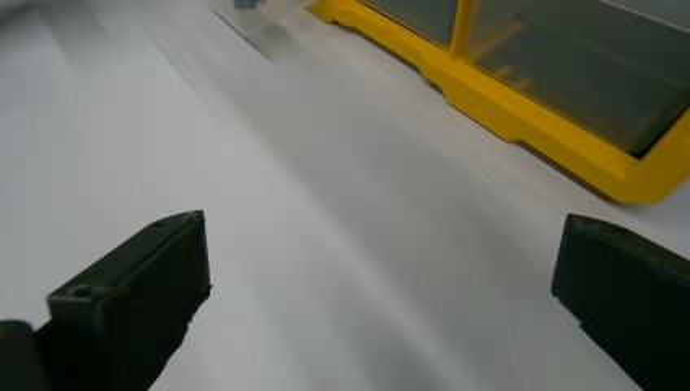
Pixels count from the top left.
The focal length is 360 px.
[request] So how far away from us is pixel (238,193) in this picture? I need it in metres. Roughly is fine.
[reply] 0.22 metres
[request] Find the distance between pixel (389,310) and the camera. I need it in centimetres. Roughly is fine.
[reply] 17 centimetres
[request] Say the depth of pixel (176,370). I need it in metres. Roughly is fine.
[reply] 0.16 metres
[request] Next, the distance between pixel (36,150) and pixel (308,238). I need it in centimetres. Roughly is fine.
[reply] 22 centimetres
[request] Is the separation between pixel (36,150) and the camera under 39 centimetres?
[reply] yes
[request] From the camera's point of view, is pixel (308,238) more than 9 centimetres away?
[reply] yes
